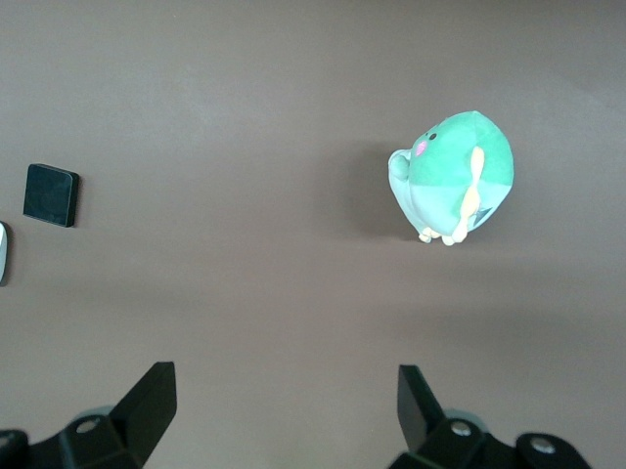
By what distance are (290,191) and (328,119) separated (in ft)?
0.381

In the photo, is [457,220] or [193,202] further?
[193,202]

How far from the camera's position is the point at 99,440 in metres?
0.101

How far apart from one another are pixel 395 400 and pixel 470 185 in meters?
0.388

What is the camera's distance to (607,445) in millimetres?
578

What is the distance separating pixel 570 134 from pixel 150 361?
717mm

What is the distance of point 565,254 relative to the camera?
539 mm

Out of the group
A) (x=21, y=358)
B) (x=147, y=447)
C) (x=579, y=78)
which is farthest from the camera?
(x=21, y=358)

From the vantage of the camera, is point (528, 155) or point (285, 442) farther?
point (285, 442)

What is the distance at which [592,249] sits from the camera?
0.535 metres

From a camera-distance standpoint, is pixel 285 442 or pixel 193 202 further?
pixel 285 442

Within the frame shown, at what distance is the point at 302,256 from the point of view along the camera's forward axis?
0.570 meters

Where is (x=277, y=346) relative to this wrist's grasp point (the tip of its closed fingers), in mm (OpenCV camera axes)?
(-49, 115, 433)

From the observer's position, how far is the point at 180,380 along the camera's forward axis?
61.8cm

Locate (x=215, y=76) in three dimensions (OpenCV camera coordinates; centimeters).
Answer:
(-14.2, -22.7, 53.6)

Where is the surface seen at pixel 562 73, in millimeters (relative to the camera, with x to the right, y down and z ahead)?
(330, -217, 500)

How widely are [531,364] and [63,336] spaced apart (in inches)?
29.54

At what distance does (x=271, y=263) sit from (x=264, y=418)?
0.263m

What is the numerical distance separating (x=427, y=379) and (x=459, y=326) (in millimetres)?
97

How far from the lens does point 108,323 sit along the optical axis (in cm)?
61.3

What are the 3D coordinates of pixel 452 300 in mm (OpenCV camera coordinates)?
(204, 96, 564)

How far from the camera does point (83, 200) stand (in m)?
0.583

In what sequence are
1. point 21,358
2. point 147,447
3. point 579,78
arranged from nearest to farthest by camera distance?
1. point 147,447
2. point 579,78
3. point 21,358

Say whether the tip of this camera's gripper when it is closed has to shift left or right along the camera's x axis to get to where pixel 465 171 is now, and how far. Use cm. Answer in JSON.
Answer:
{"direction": "right", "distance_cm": 15.2}

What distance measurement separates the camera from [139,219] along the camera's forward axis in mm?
580

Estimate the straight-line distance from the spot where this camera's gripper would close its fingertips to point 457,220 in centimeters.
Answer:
26.9

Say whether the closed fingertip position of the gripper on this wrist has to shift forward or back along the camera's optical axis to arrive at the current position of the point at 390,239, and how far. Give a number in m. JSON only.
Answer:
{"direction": "forward", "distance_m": 0.392}
